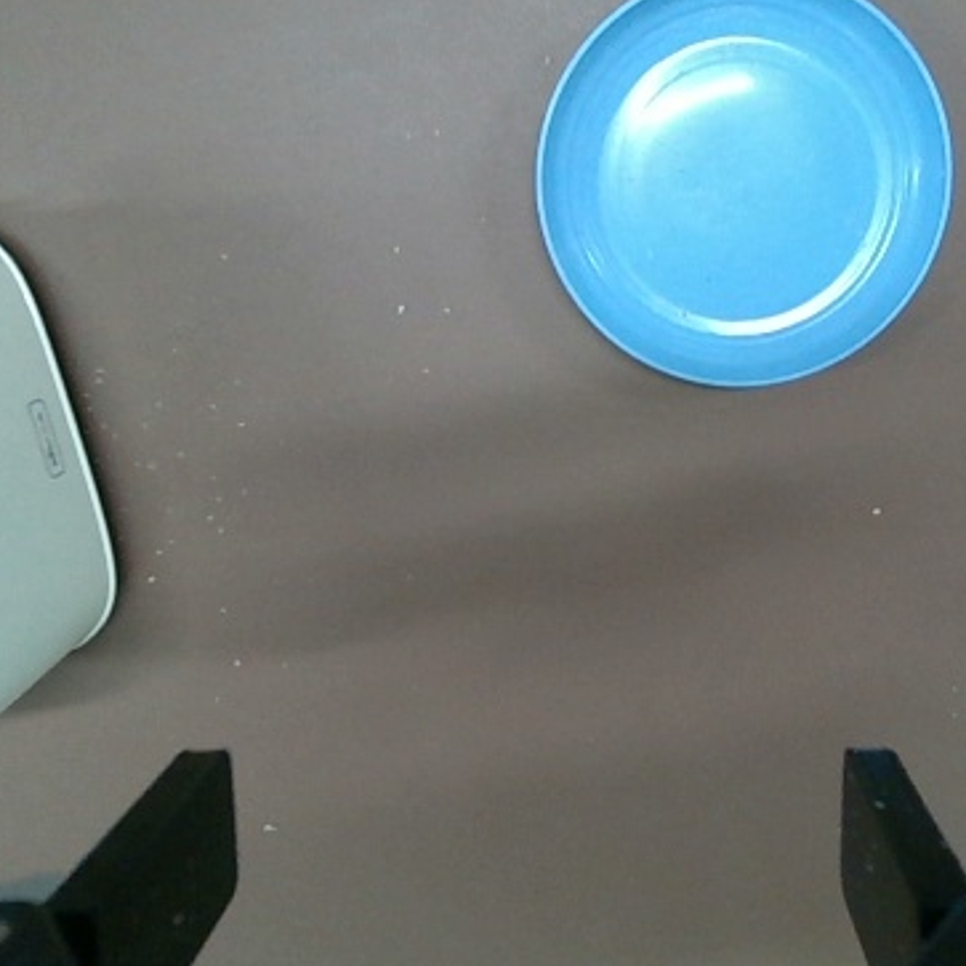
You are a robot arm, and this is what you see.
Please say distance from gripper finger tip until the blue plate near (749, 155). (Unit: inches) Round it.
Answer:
Estimated at 15 inches.
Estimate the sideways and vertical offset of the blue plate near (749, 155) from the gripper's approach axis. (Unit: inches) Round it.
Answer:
Move the gripper 3 inches right and 6 inches up.
